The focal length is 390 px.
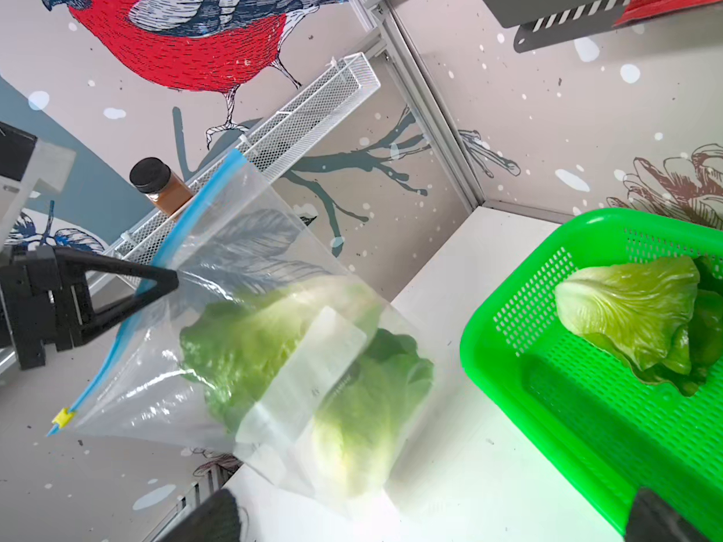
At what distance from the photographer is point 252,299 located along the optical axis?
1.271ft

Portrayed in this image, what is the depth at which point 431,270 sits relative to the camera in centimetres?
76.9

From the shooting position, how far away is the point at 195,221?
0.373 metres

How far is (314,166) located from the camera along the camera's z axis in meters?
0.740

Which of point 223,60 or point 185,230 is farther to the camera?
point 223,60

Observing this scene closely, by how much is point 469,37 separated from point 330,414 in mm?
547

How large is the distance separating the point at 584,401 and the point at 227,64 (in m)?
0.673

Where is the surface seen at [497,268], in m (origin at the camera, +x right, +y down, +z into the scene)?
(0.240, -0.003, 0.651)

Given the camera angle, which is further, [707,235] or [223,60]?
[223,60]

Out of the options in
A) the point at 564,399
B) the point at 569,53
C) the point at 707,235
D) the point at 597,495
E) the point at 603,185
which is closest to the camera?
the point at 597,495

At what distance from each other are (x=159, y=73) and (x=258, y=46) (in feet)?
0.482

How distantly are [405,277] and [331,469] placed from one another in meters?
0.500

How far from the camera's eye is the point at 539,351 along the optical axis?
483 mm

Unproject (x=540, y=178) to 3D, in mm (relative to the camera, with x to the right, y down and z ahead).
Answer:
(325, -155, 666)

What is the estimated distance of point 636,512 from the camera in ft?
0.259

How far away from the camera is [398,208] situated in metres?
0.821

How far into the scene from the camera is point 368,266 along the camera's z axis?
2.713 feet

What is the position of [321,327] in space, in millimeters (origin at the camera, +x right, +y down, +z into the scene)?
(-34, 51, 386)

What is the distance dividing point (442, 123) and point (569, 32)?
51.0cm

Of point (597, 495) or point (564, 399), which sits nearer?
point (597, 495)

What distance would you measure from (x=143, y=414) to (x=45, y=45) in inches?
18.70

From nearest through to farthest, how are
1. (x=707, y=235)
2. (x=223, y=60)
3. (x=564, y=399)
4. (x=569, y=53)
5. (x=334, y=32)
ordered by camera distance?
(x=707, y=235) → (x=564, y=399) → (x=569, y=53) → (x=223, y=60) → (x=334, y=32)

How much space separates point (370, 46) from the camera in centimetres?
69.3
